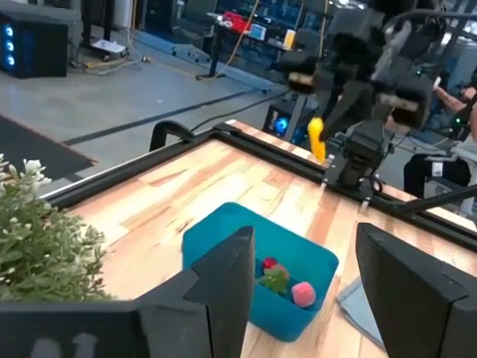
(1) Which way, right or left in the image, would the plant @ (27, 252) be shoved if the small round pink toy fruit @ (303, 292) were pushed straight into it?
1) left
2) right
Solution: 1) left
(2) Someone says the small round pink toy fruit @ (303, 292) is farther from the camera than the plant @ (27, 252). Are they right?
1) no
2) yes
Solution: 2) yes
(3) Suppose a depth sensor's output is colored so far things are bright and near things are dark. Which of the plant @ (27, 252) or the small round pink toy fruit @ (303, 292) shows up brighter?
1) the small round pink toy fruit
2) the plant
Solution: 1) the small round pink toy fruit
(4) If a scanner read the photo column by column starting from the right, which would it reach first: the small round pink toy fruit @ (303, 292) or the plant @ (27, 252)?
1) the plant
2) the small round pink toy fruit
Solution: 2) the small round pink toy fruit
